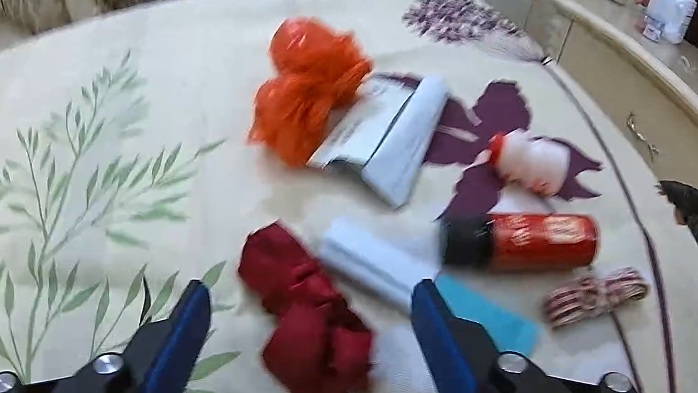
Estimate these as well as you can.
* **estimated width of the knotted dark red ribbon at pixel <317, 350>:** 28 mm.
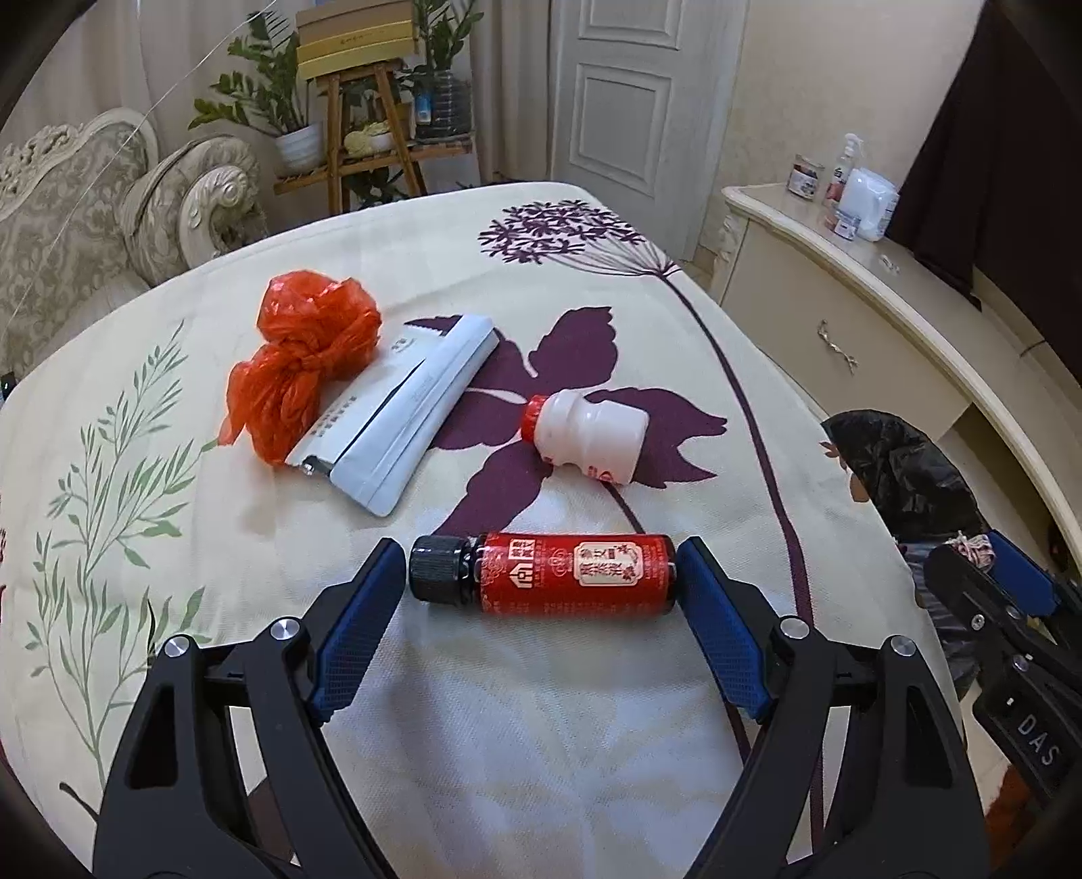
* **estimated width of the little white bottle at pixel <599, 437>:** 20 mm.
